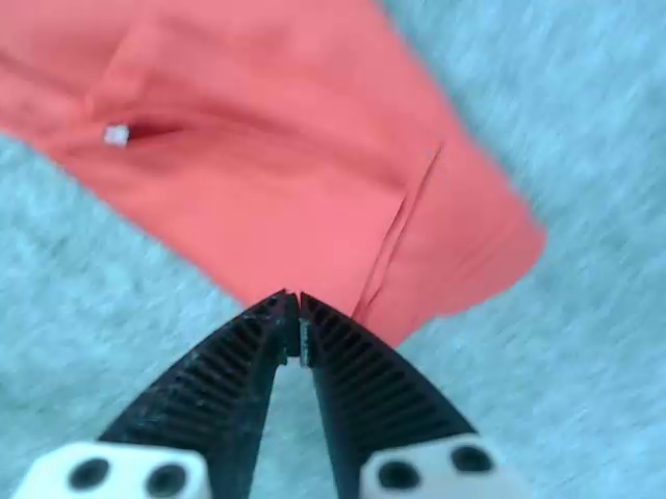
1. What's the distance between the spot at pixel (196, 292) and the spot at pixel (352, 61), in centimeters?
11.9 cm.
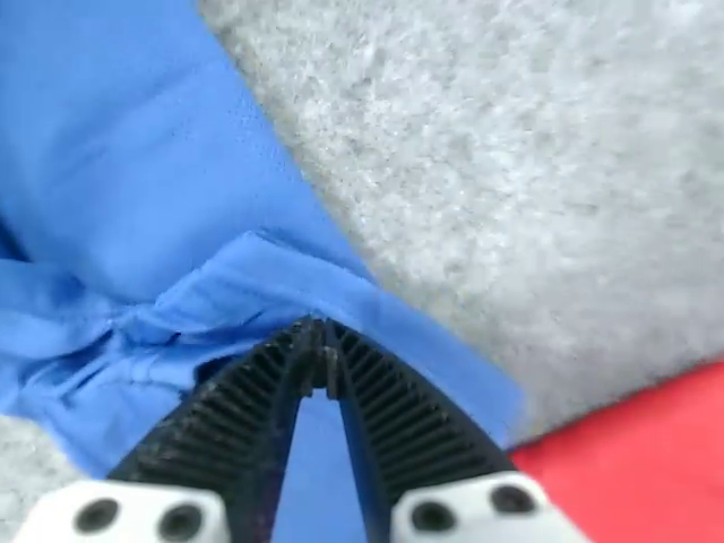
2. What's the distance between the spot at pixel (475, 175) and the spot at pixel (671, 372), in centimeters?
9.9 cm.
